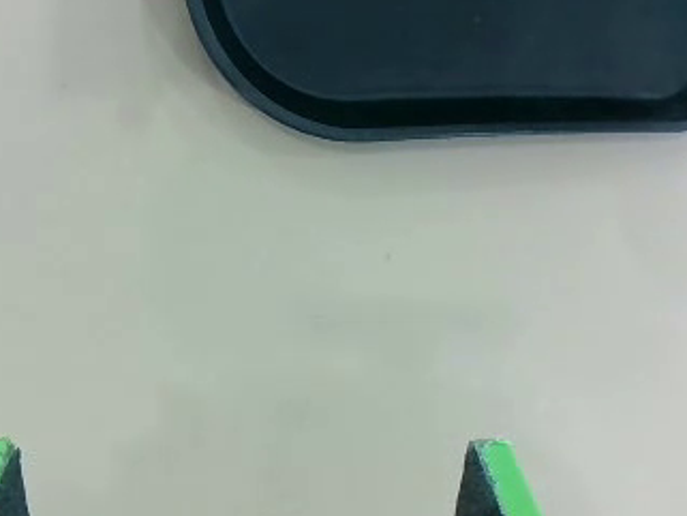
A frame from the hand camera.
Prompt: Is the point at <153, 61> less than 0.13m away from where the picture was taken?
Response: No.

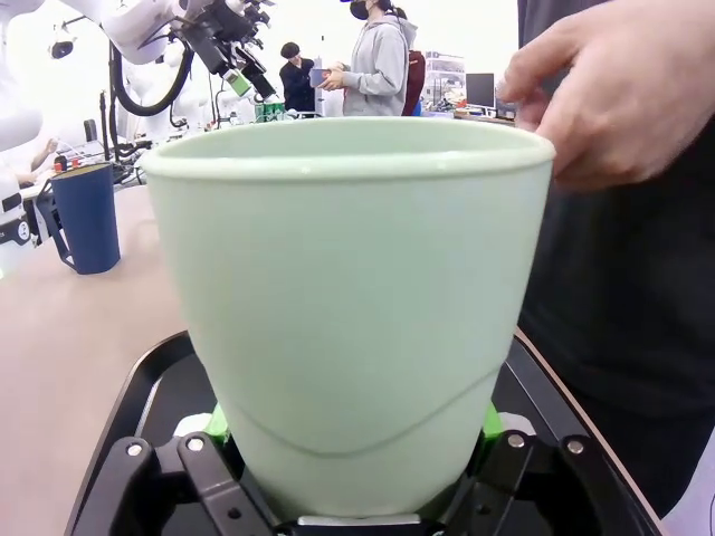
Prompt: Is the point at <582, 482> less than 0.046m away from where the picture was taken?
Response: No.

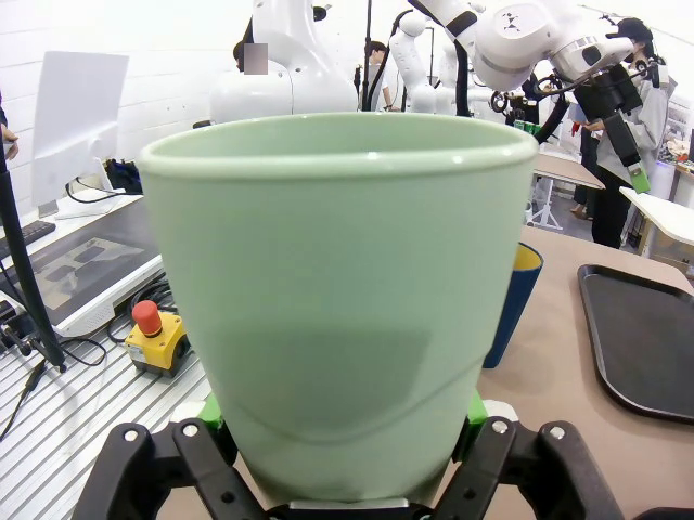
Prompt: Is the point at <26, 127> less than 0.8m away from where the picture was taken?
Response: No.

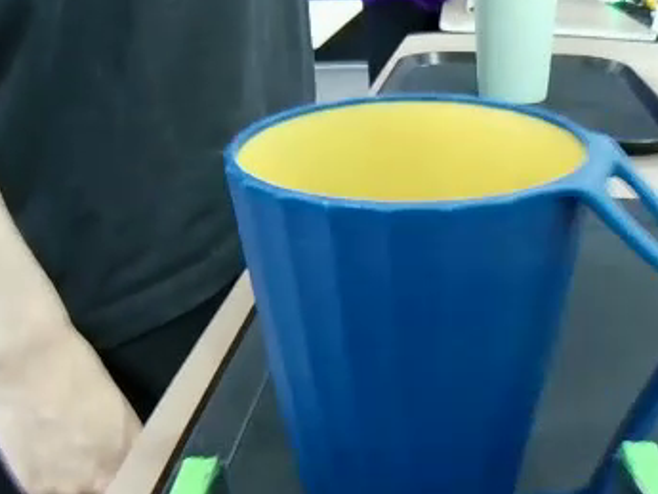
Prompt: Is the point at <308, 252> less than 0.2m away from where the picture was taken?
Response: Yes.

